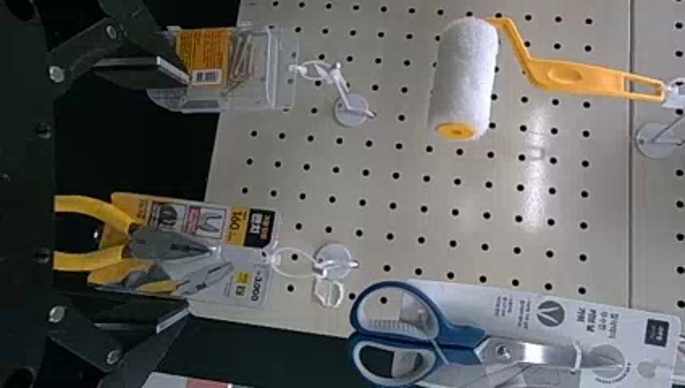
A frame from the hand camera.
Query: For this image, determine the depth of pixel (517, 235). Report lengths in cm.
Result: 31.9 cm.
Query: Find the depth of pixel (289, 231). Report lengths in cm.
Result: 33.5 cm.
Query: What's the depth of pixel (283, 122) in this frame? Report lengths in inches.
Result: 13.8 in.
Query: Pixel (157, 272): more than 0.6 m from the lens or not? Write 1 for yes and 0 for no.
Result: 0
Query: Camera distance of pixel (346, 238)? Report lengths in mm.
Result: 330 mm.
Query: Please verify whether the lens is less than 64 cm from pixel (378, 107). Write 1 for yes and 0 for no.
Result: 1
